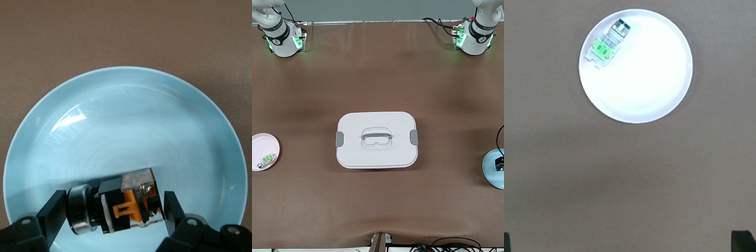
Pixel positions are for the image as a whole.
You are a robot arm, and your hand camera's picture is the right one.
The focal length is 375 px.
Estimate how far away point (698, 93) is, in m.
0.626
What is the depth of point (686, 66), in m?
0.613
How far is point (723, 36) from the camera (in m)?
0.615
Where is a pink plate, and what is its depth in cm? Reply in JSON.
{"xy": [645, 87], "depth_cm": 62.3}
